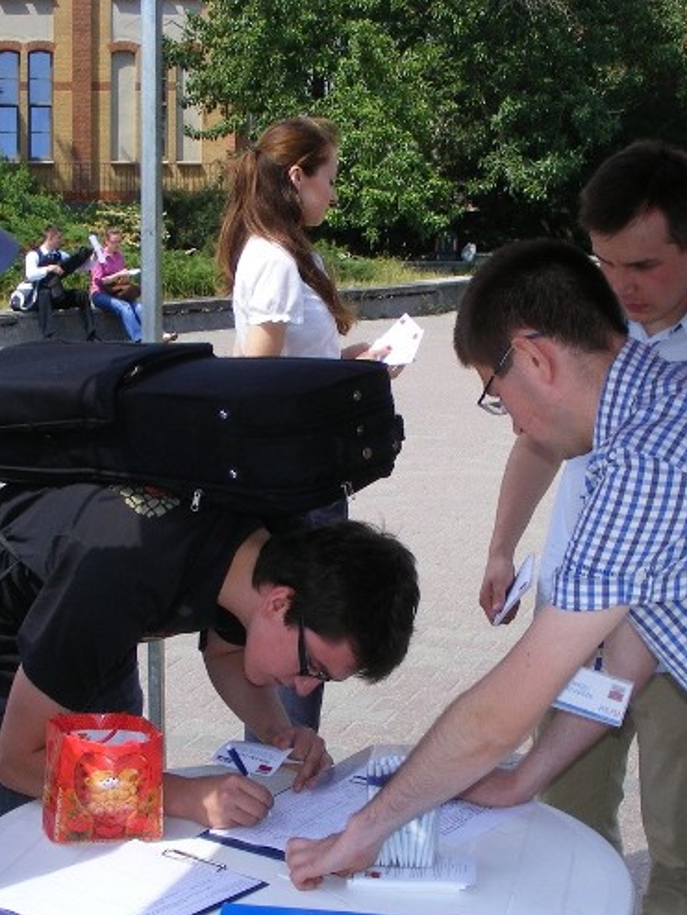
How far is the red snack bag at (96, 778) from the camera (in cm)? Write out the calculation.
Edge pixels: (103, 713), (103, 842)
Actual span ≈ 19.2 cm
Apparent span = 842 - 713 = 129 px
Focal length ≈ 1640 px
Depth = focal length × actual span / apparent span = 1640 × 19.2 / 129 = 244.1 cm
